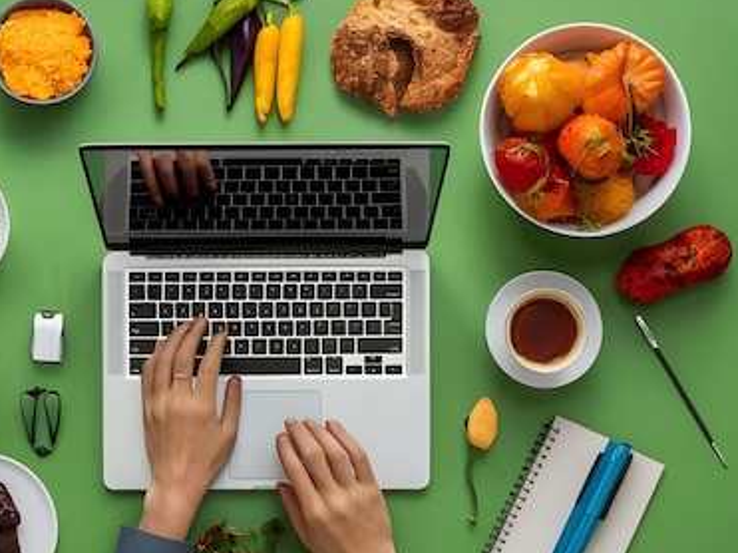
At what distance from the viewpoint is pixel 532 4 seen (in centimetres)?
146

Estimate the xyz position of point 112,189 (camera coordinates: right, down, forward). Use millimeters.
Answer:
(-303, -103, 1276)

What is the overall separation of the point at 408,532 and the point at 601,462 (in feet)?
0.83

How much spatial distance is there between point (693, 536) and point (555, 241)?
0.41 m

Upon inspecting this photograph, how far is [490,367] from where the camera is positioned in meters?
1.41

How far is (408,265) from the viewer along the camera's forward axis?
137 cm

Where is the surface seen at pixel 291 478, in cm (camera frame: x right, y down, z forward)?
(-9, 25, 132)

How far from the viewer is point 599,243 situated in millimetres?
1429

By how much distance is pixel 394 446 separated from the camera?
137 cm

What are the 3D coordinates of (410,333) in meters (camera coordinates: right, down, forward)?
(0.05, 0.07, 1.37)

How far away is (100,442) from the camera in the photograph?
4.46 ft

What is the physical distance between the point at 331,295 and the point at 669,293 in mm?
426

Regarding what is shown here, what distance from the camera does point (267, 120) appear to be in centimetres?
142

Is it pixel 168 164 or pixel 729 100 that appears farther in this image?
pixel 729 100

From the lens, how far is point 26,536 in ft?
4.37

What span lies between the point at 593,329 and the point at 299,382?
37 cm

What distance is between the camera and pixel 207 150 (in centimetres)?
124

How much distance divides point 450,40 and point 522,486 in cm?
57

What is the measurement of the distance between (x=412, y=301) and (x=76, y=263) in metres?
0.43
